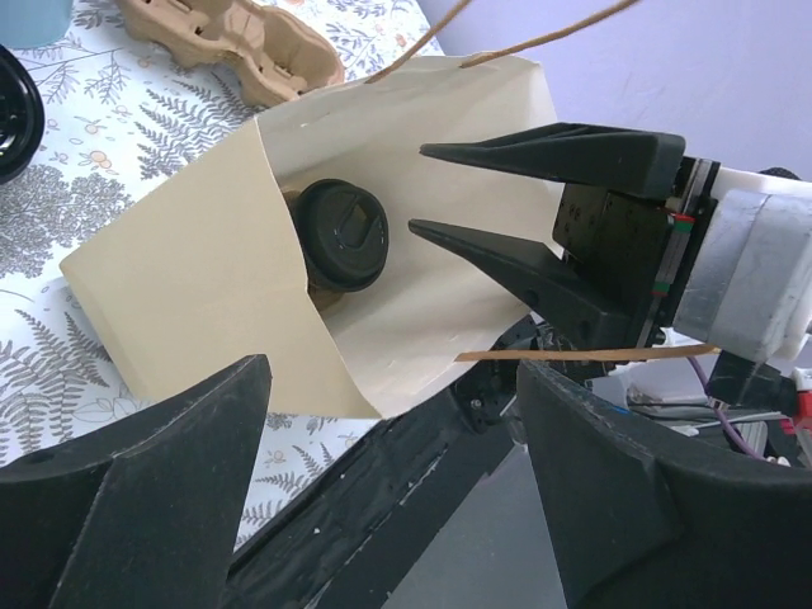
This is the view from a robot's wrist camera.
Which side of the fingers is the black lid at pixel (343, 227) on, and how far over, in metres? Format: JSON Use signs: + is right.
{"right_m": -0.039}
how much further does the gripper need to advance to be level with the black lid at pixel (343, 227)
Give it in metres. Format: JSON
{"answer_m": 0.201}
